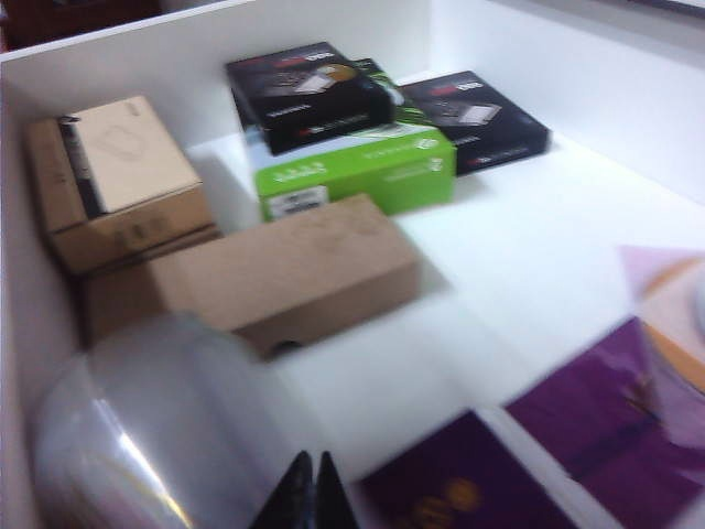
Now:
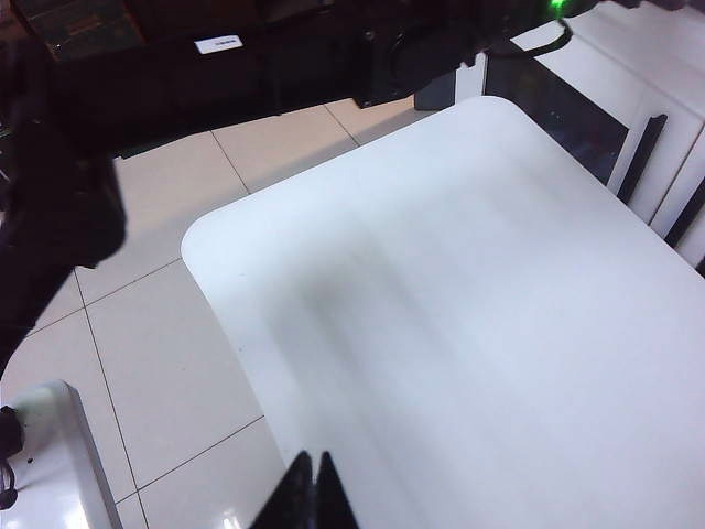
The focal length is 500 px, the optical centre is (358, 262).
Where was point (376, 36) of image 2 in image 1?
moved
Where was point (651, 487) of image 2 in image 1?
out of view
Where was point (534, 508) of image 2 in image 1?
out of view
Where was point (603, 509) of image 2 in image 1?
out of view
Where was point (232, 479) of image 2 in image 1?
out of view
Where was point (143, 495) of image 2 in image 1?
out of view
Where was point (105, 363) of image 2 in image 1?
out of view
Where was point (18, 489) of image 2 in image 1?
out of view
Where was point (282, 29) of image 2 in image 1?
moved
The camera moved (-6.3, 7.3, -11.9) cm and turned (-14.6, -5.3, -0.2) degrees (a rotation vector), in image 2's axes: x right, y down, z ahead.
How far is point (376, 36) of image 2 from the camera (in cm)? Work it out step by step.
In image 1: it moved, so can't triangulate
Depth ≈ 32.7 cm
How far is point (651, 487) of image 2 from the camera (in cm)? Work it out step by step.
In image 1: out of view, so can't triangulate
Depth ≈ 40.9 cm
